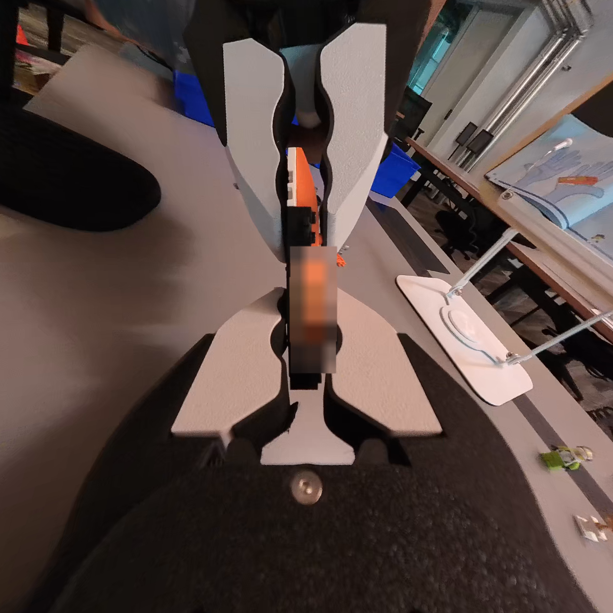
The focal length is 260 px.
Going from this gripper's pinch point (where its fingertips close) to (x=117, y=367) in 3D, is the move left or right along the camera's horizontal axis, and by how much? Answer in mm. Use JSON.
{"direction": "left", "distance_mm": 123}

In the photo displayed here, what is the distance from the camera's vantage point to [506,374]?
0.38 meters

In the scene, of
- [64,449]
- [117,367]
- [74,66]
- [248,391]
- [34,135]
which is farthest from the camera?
[74,66]

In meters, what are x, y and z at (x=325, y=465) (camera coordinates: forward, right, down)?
(0.053, 0.004, 0.033)

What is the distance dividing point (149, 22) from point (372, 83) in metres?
0.20

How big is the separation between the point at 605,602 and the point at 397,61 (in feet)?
1.37

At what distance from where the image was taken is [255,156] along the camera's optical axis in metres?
0.11

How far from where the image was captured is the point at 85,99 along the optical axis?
1.195ft

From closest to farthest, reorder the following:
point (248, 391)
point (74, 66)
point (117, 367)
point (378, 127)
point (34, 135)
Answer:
1. point (248, 391)
2. point (378, 127)
3. point (117, 367)
4. point (34, 135)
5. point (74, 66)

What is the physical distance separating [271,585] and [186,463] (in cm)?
2.9

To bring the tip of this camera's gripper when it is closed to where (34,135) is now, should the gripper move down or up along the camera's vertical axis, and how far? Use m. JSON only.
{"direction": "up", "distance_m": 0.154}

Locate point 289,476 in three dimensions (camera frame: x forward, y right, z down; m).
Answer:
(0.051, -0.003, 0.034)

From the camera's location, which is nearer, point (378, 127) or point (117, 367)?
point (378, 127)

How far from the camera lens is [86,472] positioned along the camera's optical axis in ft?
0.43

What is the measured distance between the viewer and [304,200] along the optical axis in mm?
108

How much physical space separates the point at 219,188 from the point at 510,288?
6.498 feet

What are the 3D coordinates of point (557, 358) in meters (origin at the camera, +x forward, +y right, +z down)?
(1.818, 1.773, 0.365)

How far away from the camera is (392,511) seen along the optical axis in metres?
0.05

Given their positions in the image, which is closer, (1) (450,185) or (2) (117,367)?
(2) (117,367)

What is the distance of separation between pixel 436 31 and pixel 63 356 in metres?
7.30

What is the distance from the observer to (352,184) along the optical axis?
0.345 ft

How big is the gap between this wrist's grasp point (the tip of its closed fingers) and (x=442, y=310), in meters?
0.35

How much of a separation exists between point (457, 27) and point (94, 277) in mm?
7056

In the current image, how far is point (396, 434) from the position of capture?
63 mm

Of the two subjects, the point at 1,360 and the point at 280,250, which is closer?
the point at 280,250

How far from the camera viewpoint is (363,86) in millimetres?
102

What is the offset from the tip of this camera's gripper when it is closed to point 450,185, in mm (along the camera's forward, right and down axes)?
(1746, 1055, -885)
